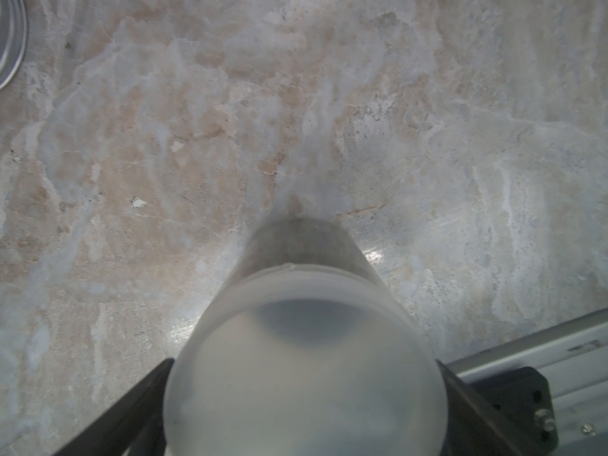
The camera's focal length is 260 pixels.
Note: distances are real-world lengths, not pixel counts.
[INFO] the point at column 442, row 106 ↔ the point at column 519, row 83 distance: 47 millimeters
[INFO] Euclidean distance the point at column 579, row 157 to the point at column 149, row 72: 270 millimeters
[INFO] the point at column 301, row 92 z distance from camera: 153 millimeters
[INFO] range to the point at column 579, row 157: 162 millimeters
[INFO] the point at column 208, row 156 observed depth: 159 millimeters
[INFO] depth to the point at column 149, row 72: 150 millimeters
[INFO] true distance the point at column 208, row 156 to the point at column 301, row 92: 67 millimeters
